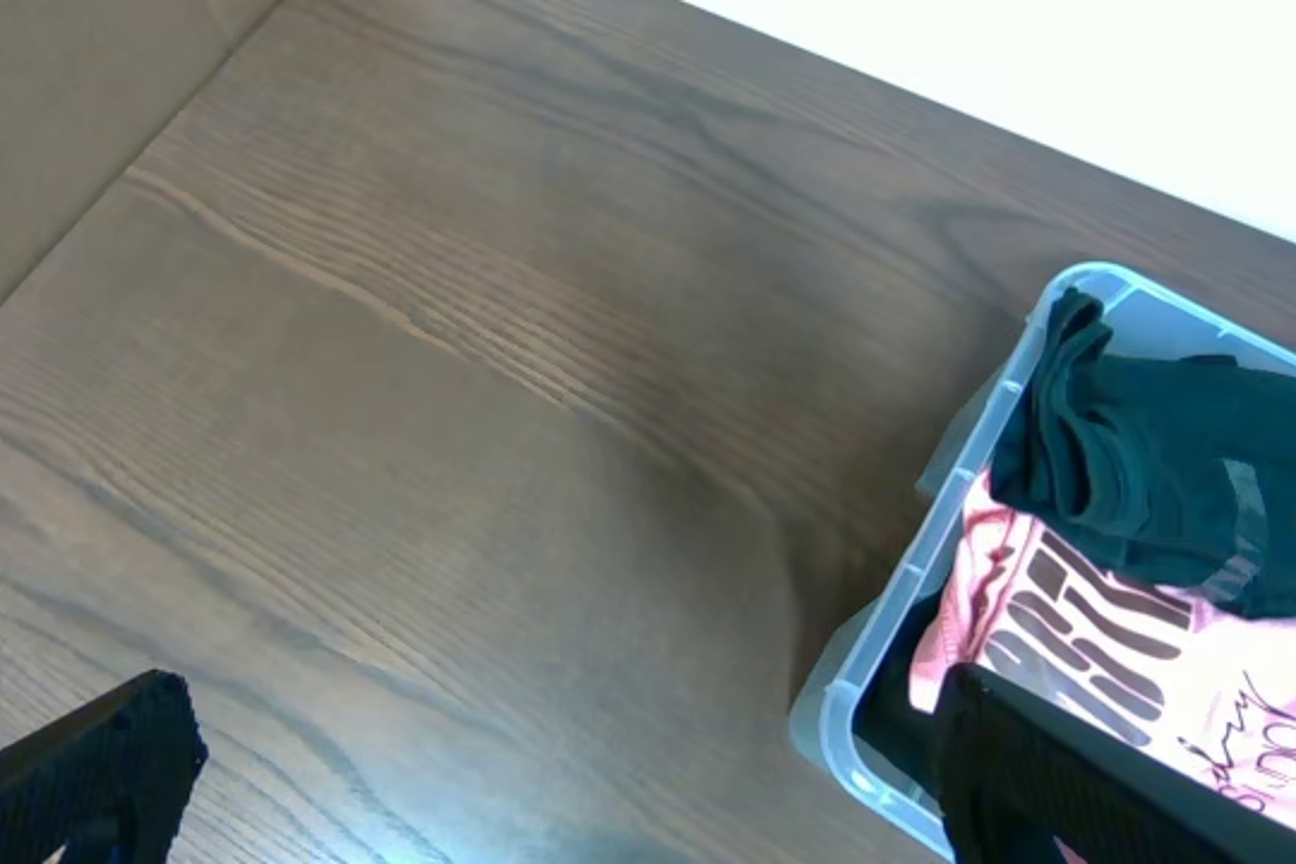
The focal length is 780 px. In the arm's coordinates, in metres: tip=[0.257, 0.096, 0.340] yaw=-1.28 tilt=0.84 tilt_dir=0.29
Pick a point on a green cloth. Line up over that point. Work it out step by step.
Green cloth: at (1150, 454)
Spot straight below the gripper: (538, 737)
Gap right in the image ≈ 0.248 m
Gap up in the image ≈ 0.108 m
Image right, in the arm's axes = (cos(yaw), sin(yaw)) = (cos(-1.28), sin(-1.28)) = (0.287, -0.958)
Image up, in the arm's axes = (-sin(yaw), cos(yaw)) = (0.958, 0.287)
Move = gap right · image right + gap up · image up = 0.248 · (0.287, -0.958) + 0.108 · (0.958, 0.287) = (0.175, -0.207) m
Goal = tip + move = (0.257, 0.096) + (0.175, -0.207) = (0.432, -0.111) m
Distance to move = √(0.175² + (-0.207)²) = 0.271 m
Lined up to begin with (within 0.02 m)? 0.271 ≥ 0.02, so no
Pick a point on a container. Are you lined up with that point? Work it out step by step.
Container: at (1167, 327)
Spot straight below the gripper: (538, 737)
Gap right in the image ≈ 0.292 m
Gap up in the image ≈ 0.180 m
Image right, in the arm's axes = (cos(yaw), sin(yaw)) = (cos(-1.28), sin(-1.28)) = (0.287, -0.958)
Image up, in the arm's axes = (-sin(yaw), cos(yaw)) = (0.958, 0.287)
Move = gap right · image right + gap up · image up = 0.292 · (0.287, -0.958) + 0.180 · (0.958, 0.287) = (0.256, -0.228) m
Goal = tip + move = (0.257, 0.096) + (0.256, -0.228) = (0.513, -0.132) m
Distance to move = √(0.256² + (-0.228)²) = 0.343 m
Lined up (within 0.02 m)? 0.343 ≥ 0.02, so no
